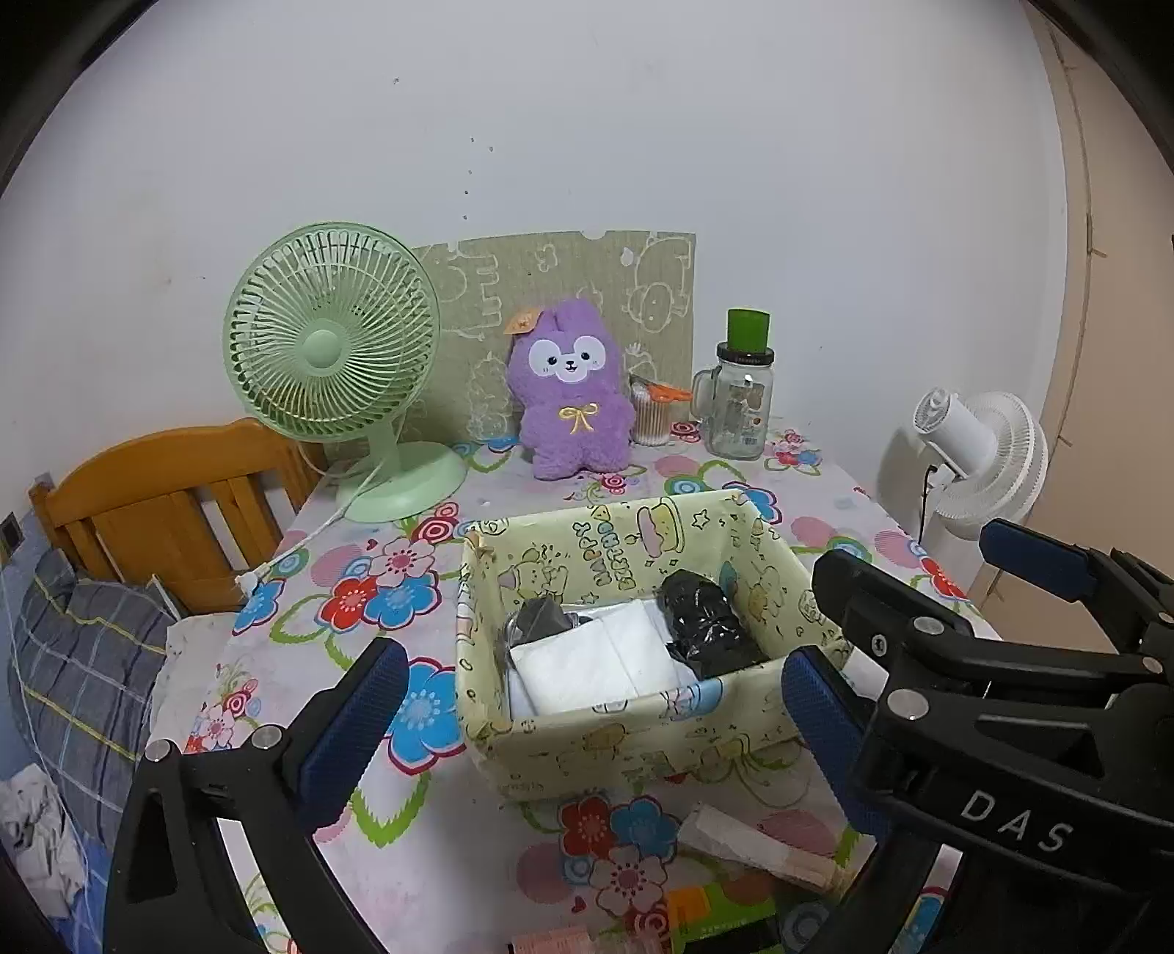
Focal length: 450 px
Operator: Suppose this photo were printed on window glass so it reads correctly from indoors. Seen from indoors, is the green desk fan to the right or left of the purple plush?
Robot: left
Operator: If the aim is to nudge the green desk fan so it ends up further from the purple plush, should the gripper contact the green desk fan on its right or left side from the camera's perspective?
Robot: right
